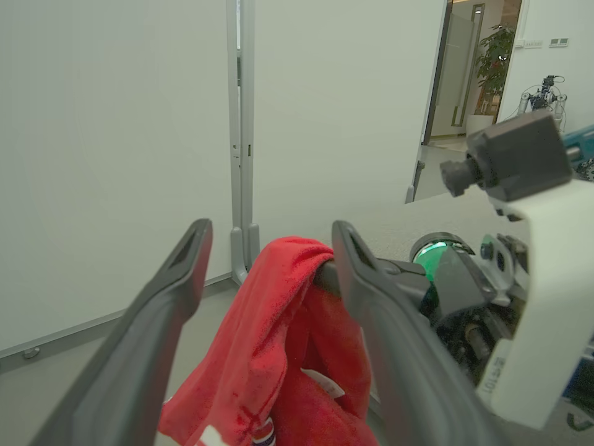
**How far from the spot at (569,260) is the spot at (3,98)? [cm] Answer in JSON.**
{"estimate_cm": 79}

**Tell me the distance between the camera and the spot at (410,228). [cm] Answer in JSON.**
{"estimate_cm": 70}

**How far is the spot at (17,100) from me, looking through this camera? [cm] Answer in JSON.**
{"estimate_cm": 51}

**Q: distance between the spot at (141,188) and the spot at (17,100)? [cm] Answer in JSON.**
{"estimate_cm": 30}

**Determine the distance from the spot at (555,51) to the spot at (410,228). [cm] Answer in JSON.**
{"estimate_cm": 397}

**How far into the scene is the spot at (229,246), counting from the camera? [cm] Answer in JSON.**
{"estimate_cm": 97}

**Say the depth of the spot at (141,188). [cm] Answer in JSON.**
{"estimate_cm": 72}

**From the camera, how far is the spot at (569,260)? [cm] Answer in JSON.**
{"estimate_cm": 11}

